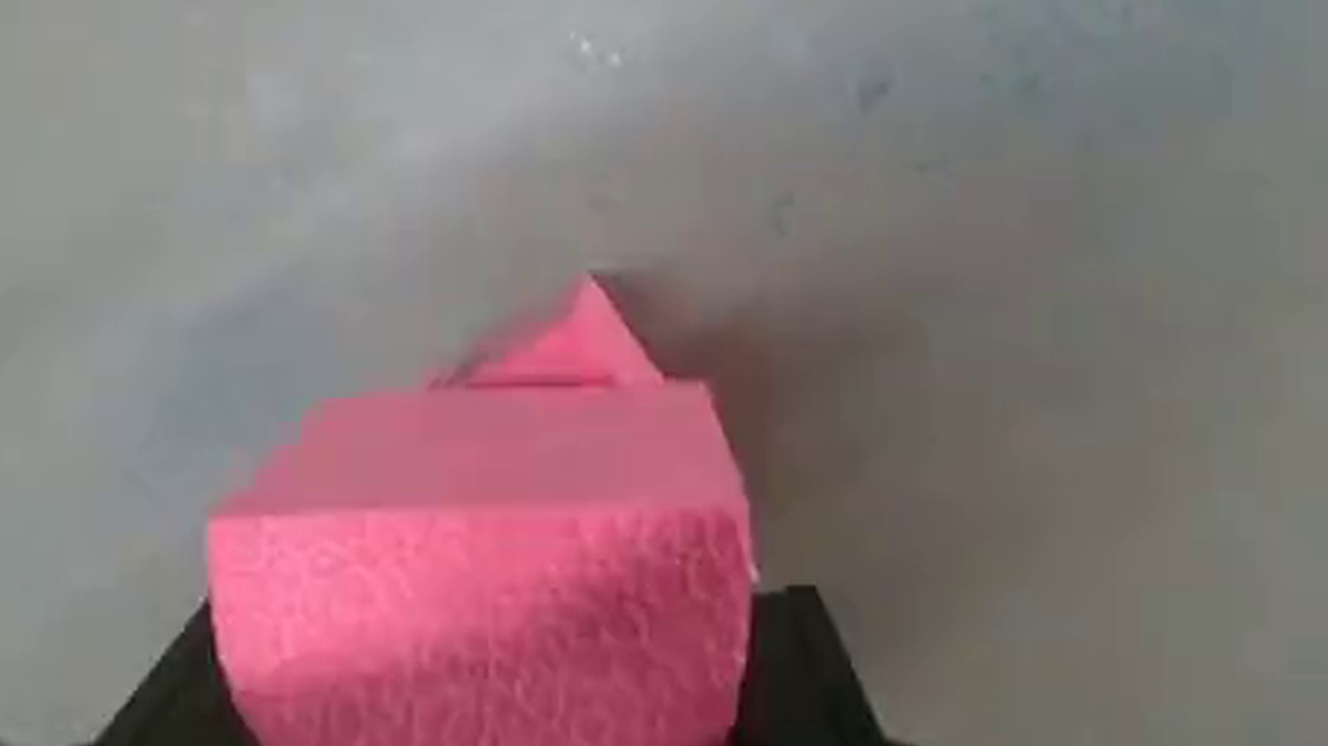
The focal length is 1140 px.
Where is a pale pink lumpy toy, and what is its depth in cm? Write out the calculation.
Location: (481, 586)
Edges: (217, 621), (747, 621)
Span in the image = 747 - 217 = 530 px
True span ~ 5.4 cm
Distance = focal length * true span / span in the image = 1140 * 5.4 / 530 = 11.6 cm
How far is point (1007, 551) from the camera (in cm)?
25.4
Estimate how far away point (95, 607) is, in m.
0.261
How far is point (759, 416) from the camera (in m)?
0.252
